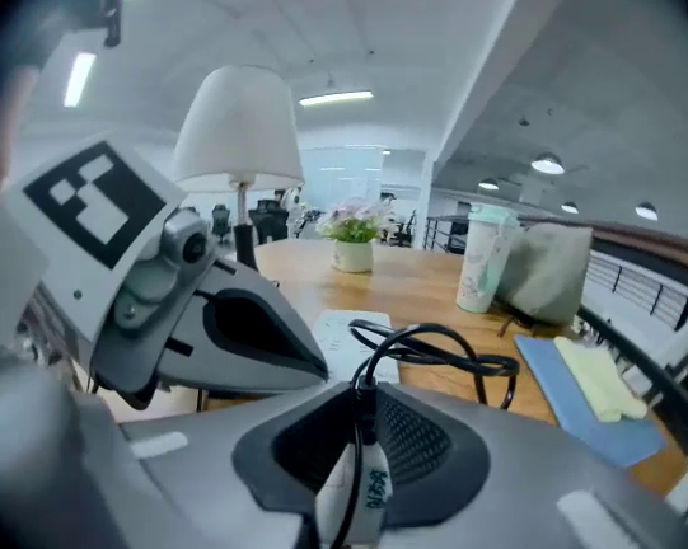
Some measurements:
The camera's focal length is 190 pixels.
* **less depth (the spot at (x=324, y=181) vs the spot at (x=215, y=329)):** the spot at (x=215, y=329)
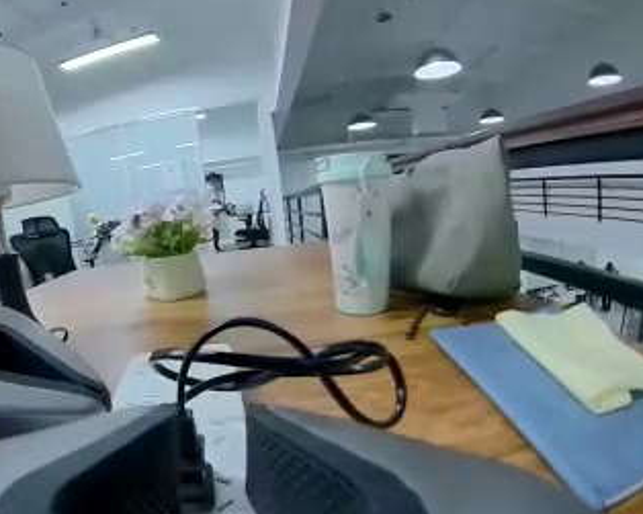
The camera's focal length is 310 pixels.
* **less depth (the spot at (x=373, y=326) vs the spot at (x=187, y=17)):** the spot at (x=373, y=326)
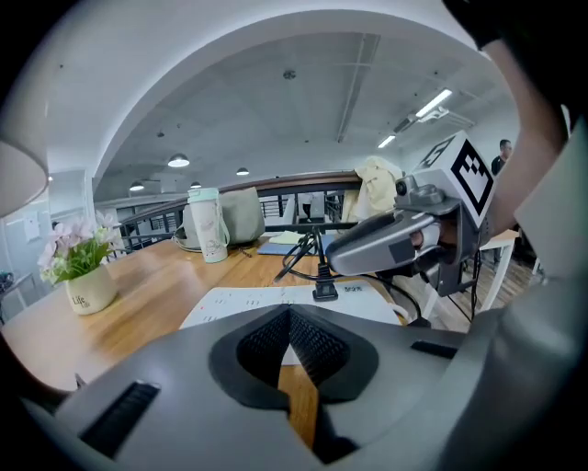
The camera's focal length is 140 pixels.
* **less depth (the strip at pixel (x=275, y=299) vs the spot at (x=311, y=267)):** the strip at pixel (x=275, y=299)
